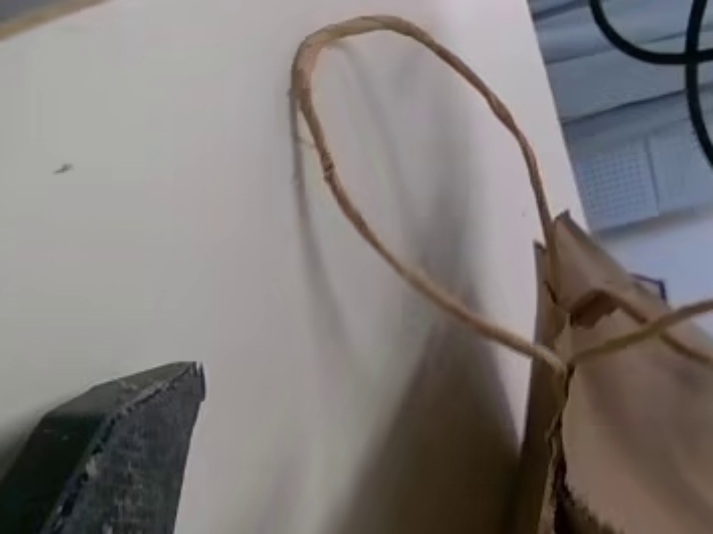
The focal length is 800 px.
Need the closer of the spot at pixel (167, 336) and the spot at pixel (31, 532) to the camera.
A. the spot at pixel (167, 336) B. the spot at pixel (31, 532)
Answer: B
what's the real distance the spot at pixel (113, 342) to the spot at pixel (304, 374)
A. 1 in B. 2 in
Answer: B
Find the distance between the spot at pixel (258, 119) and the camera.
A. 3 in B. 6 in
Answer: B
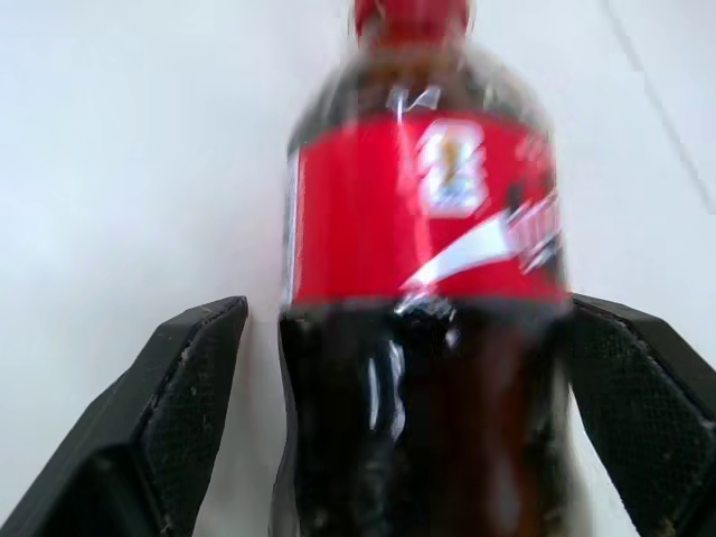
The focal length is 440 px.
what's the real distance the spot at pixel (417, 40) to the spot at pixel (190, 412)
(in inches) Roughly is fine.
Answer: 3 in
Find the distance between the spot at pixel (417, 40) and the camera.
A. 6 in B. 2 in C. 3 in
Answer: C
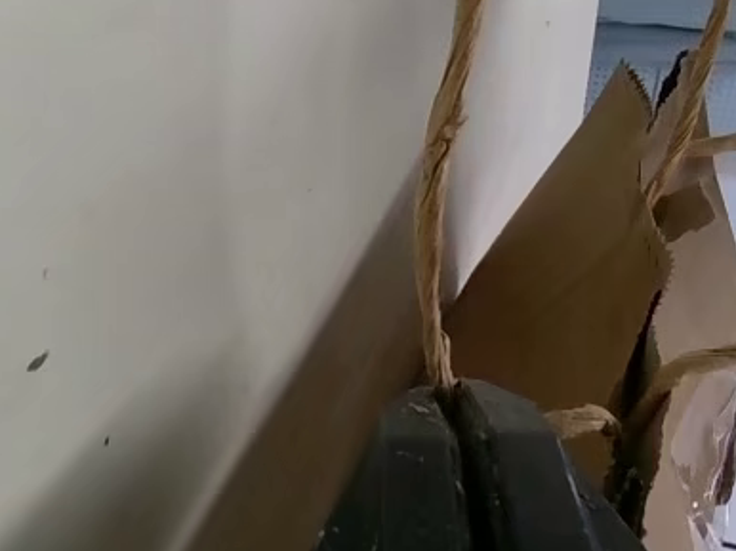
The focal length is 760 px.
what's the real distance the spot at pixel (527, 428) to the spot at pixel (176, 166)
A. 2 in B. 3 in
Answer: A
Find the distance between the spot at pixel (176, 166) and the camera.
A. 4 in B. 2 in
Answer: A
